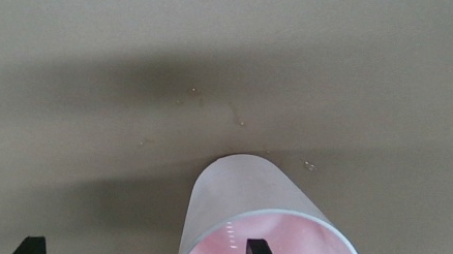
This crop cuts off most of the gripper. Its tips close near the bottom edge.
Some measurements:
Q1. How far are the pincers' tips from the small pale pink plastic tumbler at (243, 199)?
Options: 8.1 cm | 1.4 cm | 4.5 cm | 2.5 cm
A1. 4.5 cm

